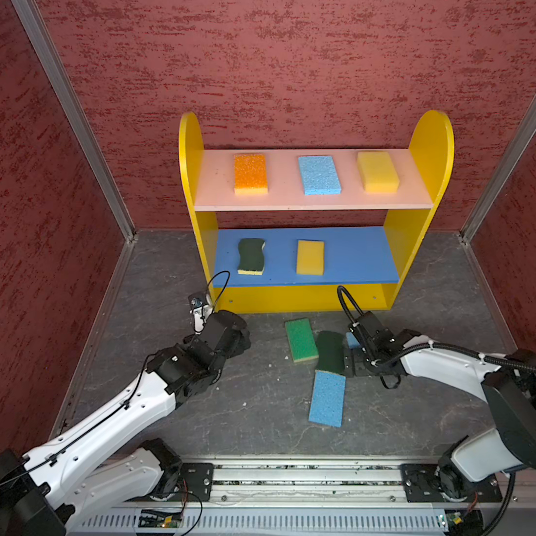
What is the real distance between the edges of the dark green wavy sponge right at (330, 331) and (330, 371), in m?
0.11
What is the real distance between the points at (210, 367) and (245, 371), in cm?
35.9
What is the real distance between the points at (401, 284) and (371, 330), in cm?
25.4
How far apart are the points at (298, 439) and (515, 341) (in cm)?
70.0
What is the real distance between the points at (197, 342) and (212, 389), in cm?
34.5
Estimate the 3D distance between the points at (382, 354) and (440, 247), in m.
0.67
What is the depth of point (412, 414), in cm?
85.9
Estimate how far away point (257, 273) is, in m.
0.93
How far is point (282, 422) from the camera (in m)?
0.84
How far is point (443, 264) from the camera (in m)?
1.15
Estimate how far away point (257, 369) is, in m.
0.93
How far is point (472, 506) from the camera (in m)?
0.73
